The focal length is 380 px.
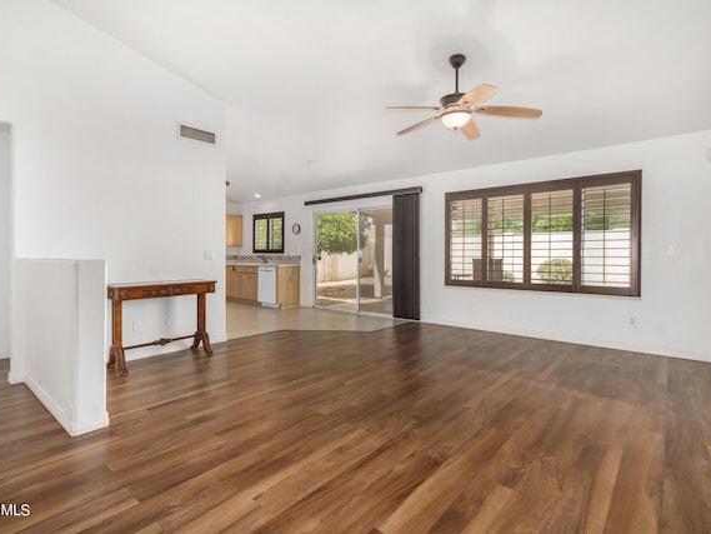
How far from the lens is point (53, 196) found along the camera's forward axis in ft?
11.5

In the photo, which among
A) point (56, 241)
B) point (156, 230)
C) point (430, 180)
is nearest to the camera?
point (56, 241)

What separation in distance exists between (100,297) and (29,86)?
2402 millimetres

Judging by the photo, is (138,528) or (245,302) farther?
(245,302)

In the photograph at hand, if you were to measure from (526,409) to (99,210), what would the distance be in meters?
4.33

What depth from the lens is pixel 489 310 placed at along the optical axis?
5825mm

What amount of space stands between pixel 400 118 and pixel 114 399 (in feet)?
13.7

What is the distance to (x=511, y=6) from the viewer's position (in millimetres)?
2737

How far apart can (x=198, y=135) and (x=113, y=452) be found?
3.66 m

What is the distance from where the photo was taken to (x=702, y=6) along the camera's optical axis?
2605 mm

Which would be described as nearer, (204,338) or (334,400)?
(334,400)

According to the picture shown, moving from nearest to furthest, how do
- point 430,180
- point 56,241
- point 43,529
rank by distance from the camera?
point 43,529
point 56,241
point 430,180

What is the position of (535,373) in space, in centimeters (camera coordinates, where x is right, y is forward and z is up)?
(174, 376, -103)

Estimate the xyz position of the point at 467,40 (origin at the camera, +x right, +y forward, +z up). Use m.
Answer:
(0.90, 3.10, 1.82)

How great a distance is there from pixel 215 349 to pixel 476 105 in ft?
12.5

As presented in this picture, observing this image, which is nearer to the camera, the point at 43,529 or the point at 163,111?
the point at 43,529

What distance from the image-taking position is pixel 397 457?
215cm

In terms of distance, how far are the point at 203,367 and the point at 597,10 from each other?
4434 mm

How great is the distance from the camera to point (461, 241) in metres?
6.08

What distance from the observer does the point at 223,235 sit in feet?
16.0

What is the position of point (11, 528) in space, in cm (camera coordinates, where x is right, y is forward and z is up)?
(-142, 152, -108)

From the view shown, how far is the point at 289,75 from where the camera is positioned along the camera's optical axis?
4009 mm

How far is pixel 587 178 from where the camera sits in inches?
194
